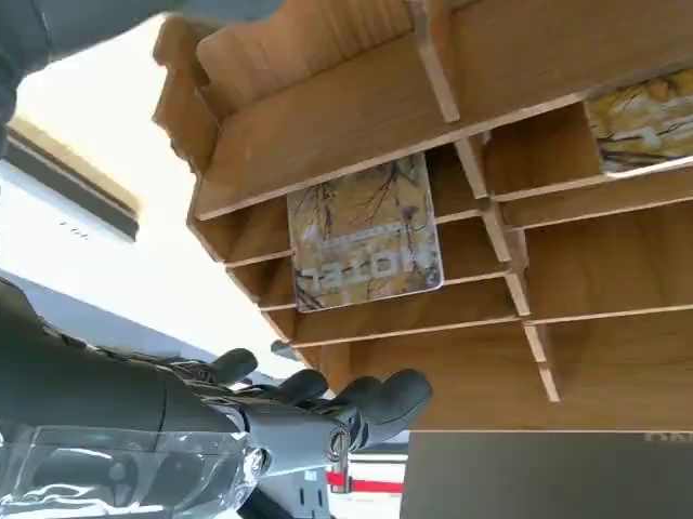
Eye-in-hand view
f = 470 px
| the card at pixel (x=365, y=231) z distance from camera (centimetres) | 15.4 |
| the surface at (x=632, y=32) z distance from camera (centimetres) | 11.5 |
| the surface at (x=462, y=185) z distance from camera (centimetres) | 15.1 |
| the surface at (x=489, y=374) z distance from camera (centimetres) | 21.4 |
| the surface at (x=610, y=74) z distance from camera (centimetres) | 11.4 |
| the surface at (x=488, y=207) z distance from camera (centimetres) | 14.3 |
